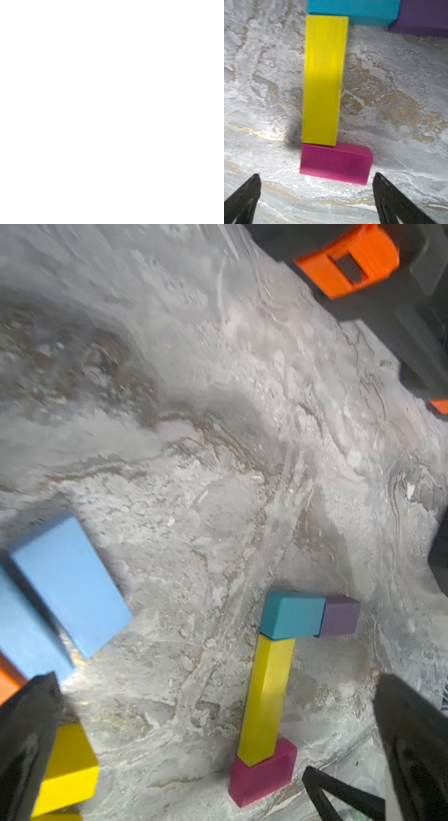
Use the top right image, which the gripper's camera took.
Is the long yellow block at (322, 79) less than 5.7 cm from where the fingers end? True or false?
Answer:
False.
